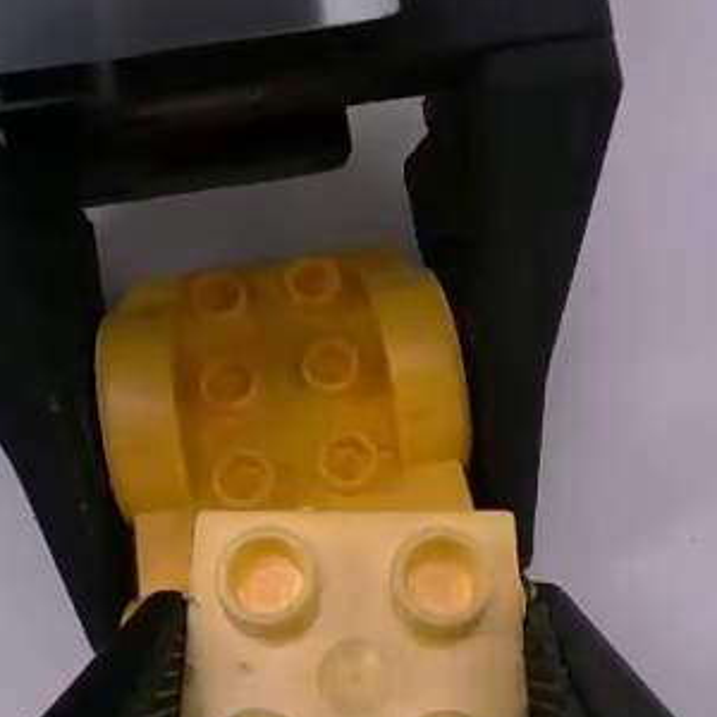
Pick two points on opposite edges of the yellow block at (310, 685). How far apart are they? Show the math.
Real span ≈ 3.1 cm
Endpoints: (185, 685), (524, 685)
Span in pixels = 524 − 185 = 339 px
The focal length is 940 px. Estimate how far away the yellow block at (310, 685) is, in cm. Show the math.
Distance from the camera = focal length × real span / span in pixels = 940 × 3.1 / 339 = 8.6 cm
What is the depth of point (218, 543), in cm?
9.1
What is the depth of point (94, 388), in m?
0.128
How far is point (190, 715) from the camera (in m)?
0.084
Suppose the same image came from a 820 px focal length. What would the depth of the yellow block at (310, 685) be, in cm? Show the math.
Distance from the camera = focal length × real span / span in pixels = 820 × 3.1 / 339 = 7.5 cm
